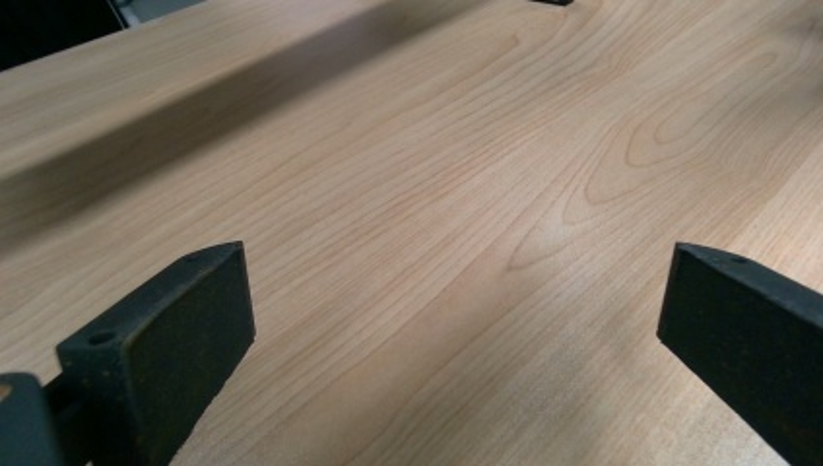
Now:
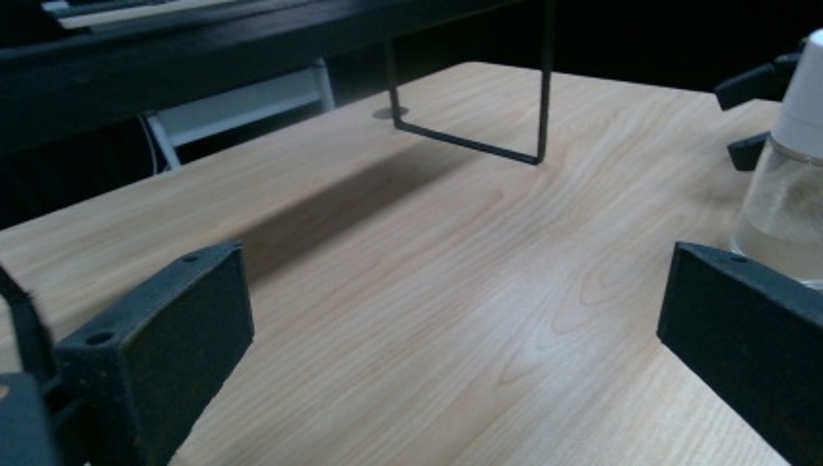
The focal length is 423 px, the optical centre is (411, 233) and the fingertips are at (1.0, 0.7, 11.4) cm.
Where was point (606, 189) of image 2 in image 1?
[661, 27]
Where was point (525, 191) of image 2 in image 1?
[549, 35]
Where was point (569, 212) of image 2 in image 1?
[610, 56]
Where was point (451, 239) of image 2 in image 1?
[447, 94]
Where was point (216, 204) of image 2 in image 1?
[155, 72]
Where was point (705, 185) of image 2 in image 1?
[805, 15]
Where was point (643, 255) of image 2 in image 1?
[717, 102]
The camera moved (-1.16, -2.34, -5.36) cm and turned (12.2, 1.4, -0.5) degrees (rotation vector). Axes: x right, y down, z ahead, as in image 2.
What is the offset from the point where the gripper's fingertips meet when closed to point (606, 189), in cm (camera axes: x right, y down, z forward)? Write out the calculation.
Match in image 1: (661, 27)
Lens distortion: small
With the camera's turn undone = (661, 27) rotated by (-12.2, -1.4, 0.5) degrees = (631, 133)
Disparity in y = 133 − 189 = -56 px
Pixels from centre = 133 − 233 = -100 px
Depth = (focal length × move down − pixels from centre × move ahead) ÷ disparity = (423 × (-2.34) − (-100) × (-5.36)) ÷ (-56) = (-989.82 − 536) ÷ (-56) = -1525.82 ÷ (-56) = 27.2 cm
Right of the camera = (x − centre x) × depth ÷ focal length = (606 − 411) × 27.2 ÷ 423 = 12.5 cm
Down from the camera = (y − centre y) × depth ÷ focal length = (189 − 233) × 27.2 ÷ 423 = -2.8 cm
Offset = (right, down, depth) − fingertips = (12.5, -2.8, 27.2) − (1.0, 0.7, 11.4) = (11.5, -3.5, 15.8) cm
Between the fingers? no
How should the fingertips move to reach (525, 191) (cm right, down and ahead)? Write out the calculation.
Match in image 1: (549, 35)
Lens distortion: small
With the camera's turn undone = (549, 35) rotated by (-12.2, -1.4, 0.5) degrees = (530, 138)
Disparity in y = 138 − 191 = -53 px
Pixels from centre = 138 − 233 = -95 px
Depth = (focal length × move down − pixels from centre × move ahead) ÷ disparity = (423 × (-2.34) − (-95) × (-5.36)) ÷ (-53) = (-989.82 − 509.2) ÷ (-53) = -1499.02 ÷ (-53) = 28.3 cm
Right of the camera = (x − centre x) × depth ÷ focal length = (525 − 411) × 28.3 ÷ 423 = 7.6 cm
Down from the camera = (y − centre y) × depth ÷ focal length = (191 − 233) × 28.3 ÷ 423 = -2.8 cm
Offset = (right, down, depth) − fingertips = (7.6, -2.8, 28.3) − (1.0, 0.7, 11.4) = (6.6, -3.5, 16.9) cm
Between the fingers? no
